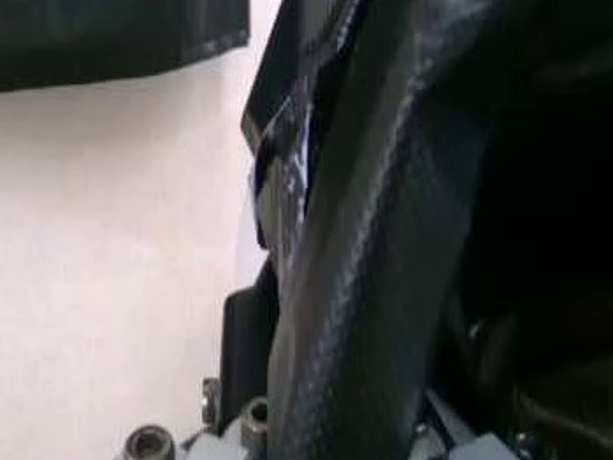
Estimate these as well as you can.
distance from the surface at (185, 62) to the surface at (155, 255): 16.4 centimetres
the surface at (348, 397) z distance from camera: 7.6 centimetres
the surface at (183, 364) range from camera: 61.5 centimetres
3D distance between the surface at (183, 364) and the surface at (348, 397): 56.5 centimetres
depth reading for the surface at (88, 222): 47.1 centimetres
